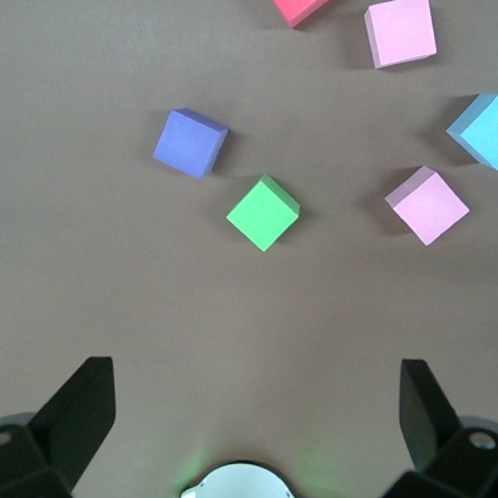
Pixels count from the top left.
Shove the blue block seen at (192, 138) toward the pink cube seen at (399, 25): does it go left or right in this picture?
right

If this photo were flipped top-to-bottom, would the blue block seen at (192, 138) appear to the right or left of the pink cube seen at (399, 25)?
left

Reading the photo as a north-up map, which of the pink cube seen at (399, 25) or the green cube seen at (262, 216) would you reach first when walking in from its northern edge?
the pink cube

